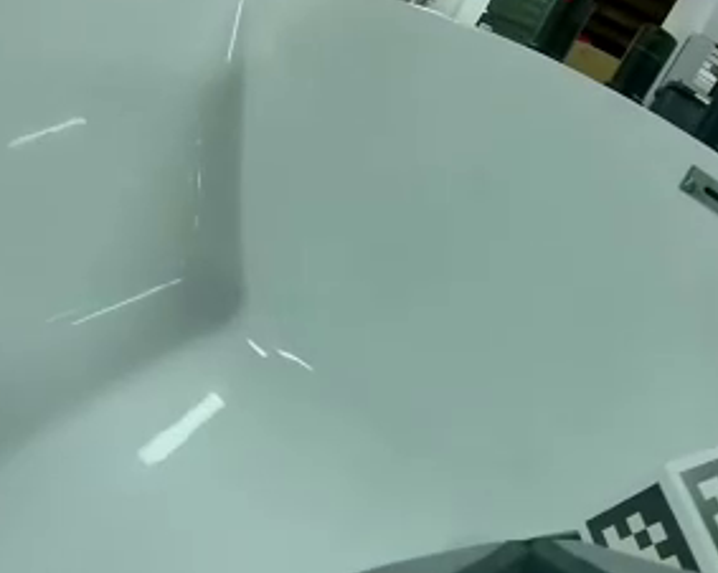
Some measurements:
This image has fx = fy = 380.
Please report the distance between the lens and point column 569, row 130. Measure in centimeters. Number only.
33.4
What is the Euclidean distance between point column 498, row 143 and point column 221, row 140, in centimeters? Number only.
39.0
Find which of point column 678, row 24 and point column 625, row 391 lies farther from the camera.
point column 678, row 24
